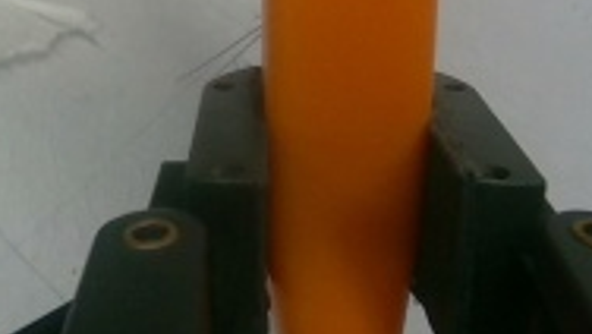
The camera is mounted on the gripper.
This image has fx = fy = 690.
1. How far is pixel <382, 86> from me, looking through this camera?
0.09 m
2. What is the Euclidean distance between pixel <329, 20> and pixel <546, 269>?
0.04 m
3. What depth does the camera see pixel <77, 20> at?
0.21 m
